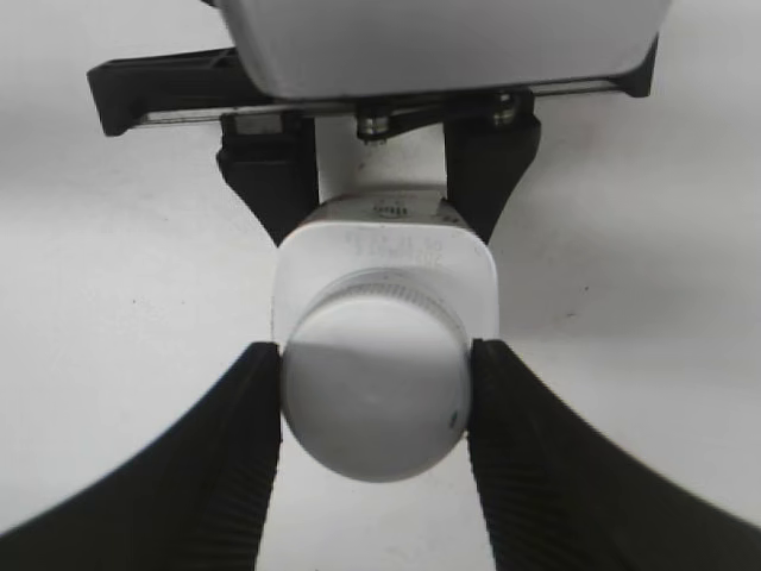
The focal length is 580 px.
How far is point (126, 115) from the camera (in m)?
0.173
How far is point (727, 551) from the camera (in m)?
0.056
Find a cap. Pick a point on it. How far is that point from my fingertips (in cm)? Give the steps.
Where the fingertips would meet: pixel (377, 386), depth ≈ 12.1 cm
Cap: pixel (376, 399), depth ≈ 11.2 cm
Ahead = object depth - fingertip depth = 11.2 - 12.1 = -0.9 cm
Right of the fingertips ≈ 0.0 cm
Down from the fingertips ≈ 0.1 cm
Distance = √(ahead² + right² + down²) = √((-0.9)² + 0.0² + 0.1²) = 0.9 cm
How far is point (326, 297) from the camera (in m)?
0.119
